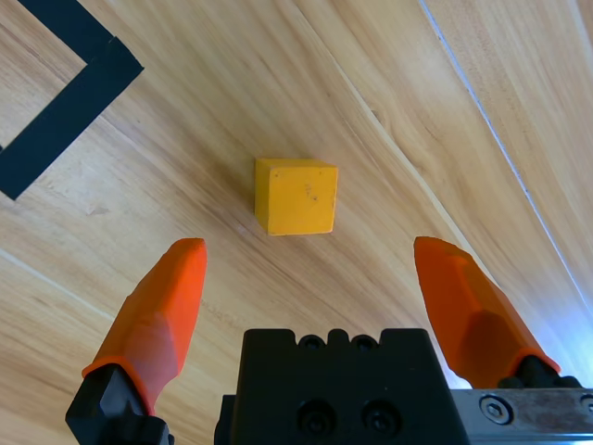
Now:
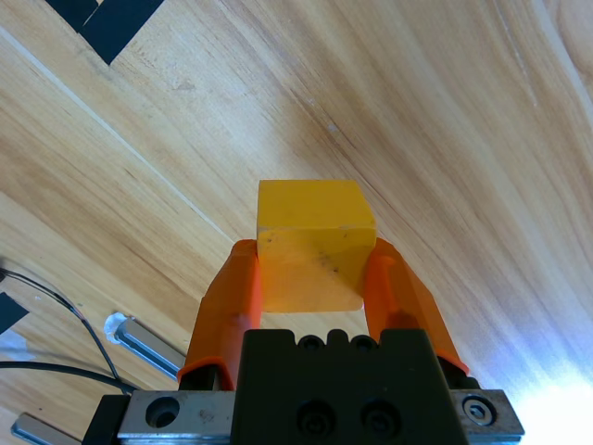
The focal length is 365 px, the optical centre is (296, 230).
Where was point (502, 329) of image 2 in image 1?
hidden
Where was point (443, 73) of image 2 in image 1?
hidden
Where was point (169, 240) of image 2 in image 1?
[88, 360]
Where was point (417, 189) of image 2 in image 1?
[319, 268]
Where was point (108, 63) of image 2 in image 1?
[14, 199]
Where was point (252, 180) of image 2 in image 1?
hidden
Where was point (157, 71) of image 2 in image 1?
[69, 201]
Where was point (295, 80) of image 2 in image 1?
[203, 194]
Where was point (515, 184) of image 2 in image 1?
[392, 250]
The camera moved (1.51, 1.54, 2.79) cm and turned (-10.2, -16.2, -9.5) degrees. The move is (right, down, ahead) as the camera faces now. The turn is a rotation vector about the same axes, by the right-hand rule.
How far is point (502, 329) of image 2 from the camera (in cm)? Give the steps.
Match in image 1: hidden, so can't triangulate
Depth by eye ~ 28.9 cm
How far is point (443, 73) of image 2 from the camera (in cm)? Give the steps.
Match in image 1: hidden, so can't triangulate
Depth by eye ~ 19.4 cm
